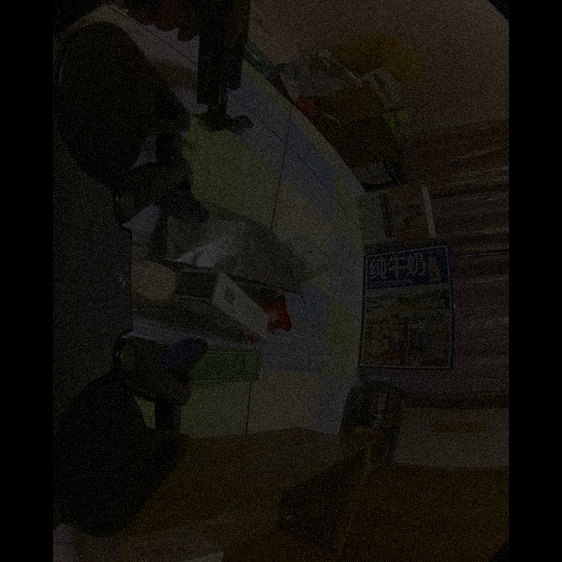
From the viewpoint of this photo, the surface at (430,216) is 53.8 centimeters away.
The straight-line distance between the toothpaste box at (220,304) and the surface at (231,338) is 11.5 centimeters.
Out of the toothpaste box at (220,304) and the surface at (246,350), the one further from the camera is the surface at (246,350).
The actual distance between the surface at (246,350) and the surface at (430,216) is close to 56.0 centimeters.
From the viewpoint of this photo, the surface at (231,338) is 29.4 centimeters away.
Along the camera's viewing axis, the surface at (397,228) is 56.9 centimeters out.
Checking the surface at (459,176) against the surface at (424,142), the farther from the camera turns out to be the surface at (424,142).
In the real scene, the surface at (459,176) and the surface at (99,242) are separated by 183.6 centimeters, point to point.
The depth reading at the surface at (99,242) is 4.8 centimeters.
